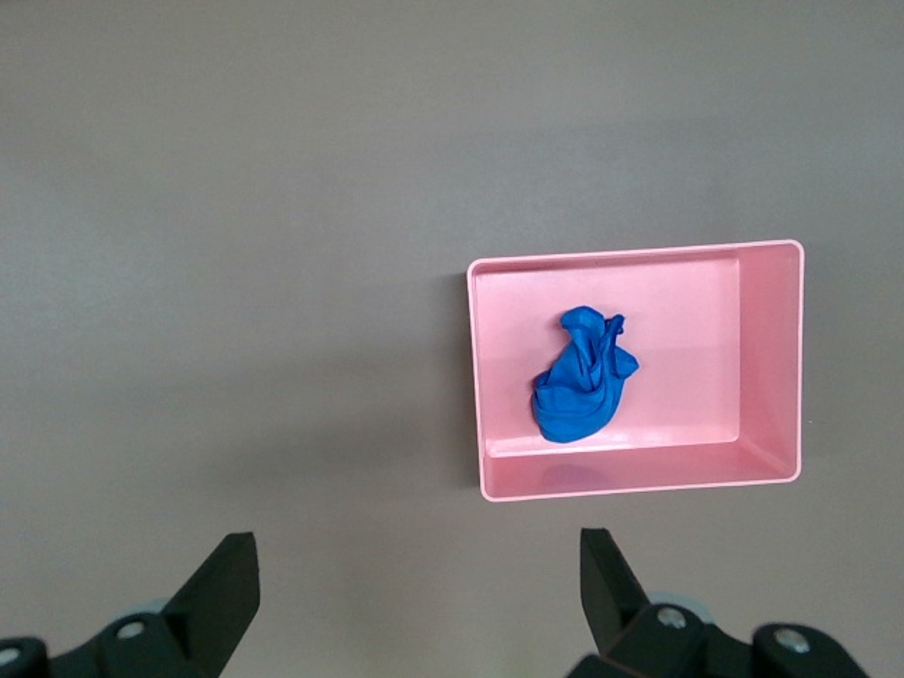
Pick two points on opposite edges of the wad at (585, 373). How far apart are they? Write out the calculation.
Real span: about 15.0 cm
Edge pixels: (557, 442), (608, 319)
Span in the image = sqrt((608 - 557)^2 + (442 - 319)^2) = 133 px
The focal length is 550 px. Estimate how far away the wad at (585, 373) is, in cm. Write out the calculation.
Distance from the camera = focal length * real span / span in the image = 550 * 15.0 / 133 = 62.0 cm
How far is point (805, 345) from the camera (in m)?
0.624
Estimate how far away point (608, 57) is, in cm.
58.4
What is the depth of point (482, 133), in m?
0.595
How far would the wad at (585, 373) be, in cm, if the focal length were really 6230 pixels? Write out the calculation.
Distance from the camera = focal length * real span / span in the image = 6230 * 15.0 / 133 = 702.6 cm
